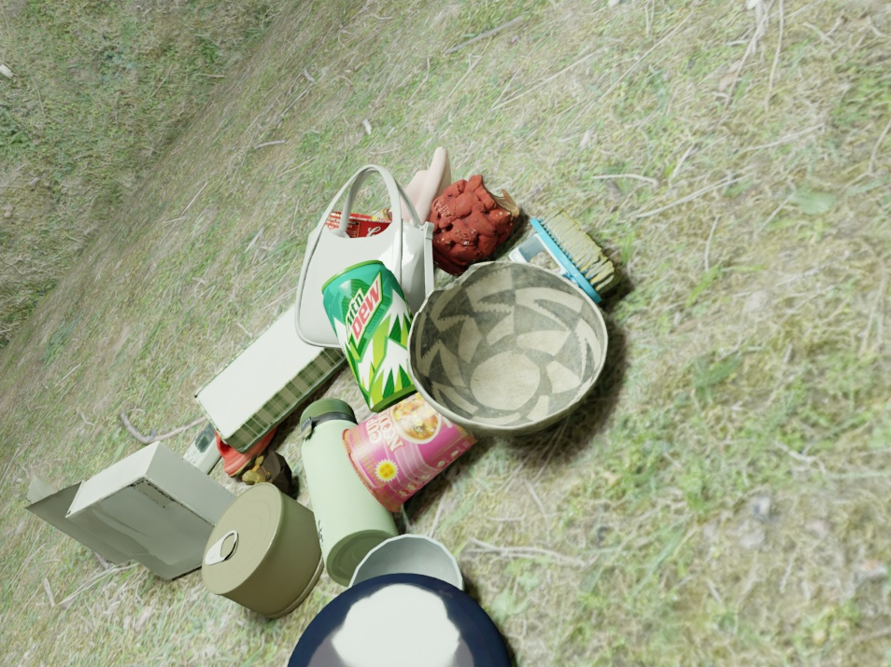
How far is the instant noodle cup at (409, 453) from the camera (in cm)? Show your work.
Edge pixels: (362, 482), (439, 413)
Physical size ≈ 10.2 cm
Apparent size = √((439 − 362)² + (482 − 413)²) = 103 px
Focal length ≈ 860 px
Distance = focal length × physical size / apparent size = 860 × 10.2 / 103 = 85.2 cm
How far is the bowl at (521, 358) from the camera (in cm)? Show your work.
Edge pixels: (408, 346), (609, 346)
Physical size ≈ 18.5 cm
Apparent size = 609 − 408 = 201 px
Distance = focal length × physical size / apparent size = 860 × 18.5 / 201 = 79.2 cm
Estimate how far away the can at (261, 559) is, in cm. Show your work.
Edge pixels: (300, 503), (235, 602)
Physical size ≈ 12.9 cm
Apparent size = √((300 − 235)² + (602 − 503)²) = 118 px
Distance = focal length × physical size / apparent size = 860 × 12.9 / 118 = 94.0 cm
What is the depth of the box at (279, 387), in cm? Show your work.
Edge pixels: (230, 446), (335, 349)
Physical size ≈ 18.8 cm
Apparent size = √((335 − 230)² + (446 − 349)²) = 143 px
Distance = focal length × physical size / apparent size = 860 × 18.8 / 143 = 113.1 cm
